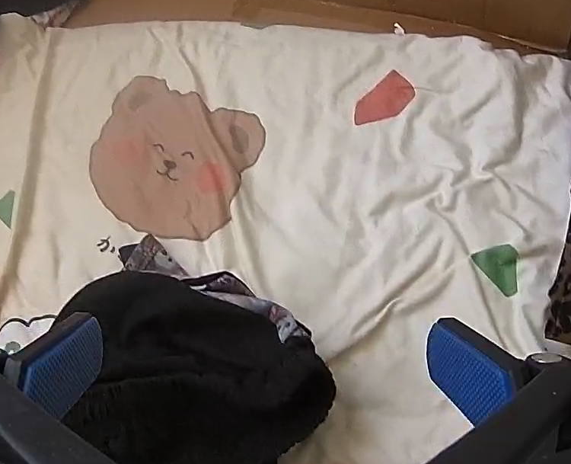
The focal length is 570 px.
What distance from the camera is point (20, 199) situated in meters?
0.624

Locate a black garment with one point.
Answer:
(196, 381)

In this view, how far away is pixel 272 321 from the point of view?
47.0cm

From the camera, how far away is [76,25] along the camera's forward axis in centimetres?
80.0

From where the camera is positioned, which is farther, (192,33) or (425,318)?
(192,33)

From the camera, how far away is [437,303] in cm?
50.3

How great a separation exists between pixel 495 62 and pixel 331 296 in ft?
1.049

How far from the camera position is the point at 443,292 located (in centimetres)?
50.6

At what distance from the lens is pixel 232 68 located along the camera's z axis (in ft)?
2.193

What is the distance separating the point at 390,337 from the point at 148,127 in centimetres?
36.8

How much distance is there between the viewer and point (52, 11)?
2.573ft

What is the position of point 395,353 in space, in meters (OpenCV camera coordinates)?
(0.098, 0.108, 0.491)

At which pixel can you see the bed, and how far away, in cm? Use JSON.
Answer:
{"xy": [357, 190], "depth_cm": 56.9}

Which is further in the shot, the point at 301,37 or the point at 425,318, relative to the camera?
the point at 301,37

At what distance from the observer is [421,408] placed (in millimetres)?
463

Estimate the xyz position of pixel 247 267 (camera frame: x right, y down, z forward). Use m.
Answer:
(-0.036, 0.034, 0.545)

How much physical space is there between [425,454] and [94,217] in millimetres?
418

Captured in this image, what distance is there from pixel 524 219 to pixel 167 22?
531mm

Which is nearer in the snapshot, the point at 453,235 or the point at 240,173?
the point at 453,235
